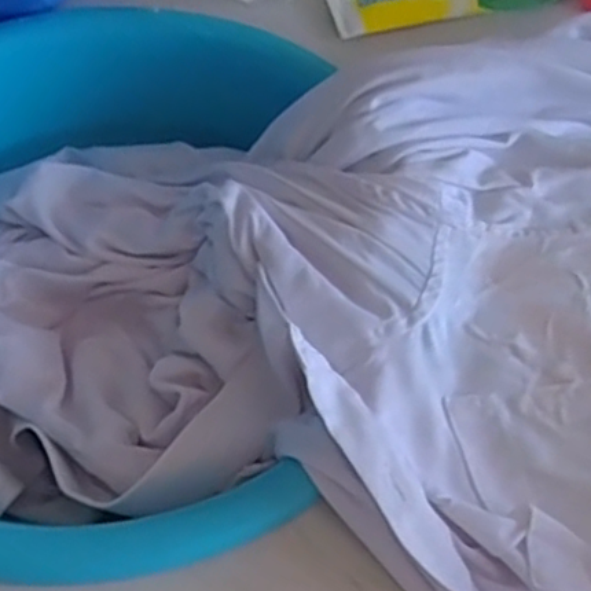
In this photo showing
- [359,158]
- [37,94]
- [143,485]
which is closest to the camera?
[143,485]

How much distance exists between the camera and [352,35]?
1.619 feet

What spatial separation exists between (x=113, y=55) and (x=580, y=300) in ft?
1.05

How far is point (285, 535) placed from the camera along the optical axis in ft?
1.08

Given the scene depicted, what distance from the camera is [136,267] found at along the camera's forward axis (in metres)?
0.44

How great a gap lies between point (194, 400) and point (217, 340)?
3.5 centimetres

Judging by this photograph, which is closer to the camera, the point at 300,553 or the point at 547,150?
the point at 300,553

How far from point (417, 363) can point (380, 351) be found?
1.9 centimetres

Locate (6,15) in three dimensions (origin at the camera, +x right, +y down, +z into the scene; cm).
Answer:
(-17.2, -16.6, 46.6)

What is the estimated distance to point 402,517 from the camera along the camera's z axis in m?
0.31

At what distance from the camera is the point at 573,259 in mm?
413

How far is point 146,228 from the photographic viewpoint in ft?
1.46

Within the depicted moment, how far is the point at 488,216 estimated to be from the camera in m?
0.42

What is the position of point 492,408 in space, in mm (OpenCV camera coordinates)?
(91, 52, 363)

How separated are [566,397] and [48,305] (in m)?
0.28

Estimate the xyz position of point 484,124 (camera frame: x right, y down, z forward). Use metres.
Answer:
(0.106, -0.096, 0.437)

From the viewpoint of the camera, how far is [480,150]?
0.43 metres

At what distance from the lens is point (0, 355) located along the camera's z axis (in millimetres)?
397

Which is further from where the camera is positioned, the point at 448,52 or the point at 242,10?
the point at 242,10

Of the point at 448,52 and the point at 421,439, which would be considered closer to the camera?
the point at 421,439

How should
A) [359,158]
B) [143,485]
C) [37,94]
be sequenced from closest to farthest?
1. [143,485]
2. [359,158]
3. [37,94]

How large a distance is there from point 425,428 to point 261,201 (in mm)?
146

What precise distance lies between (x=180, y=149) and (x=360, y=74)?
13.1 cm
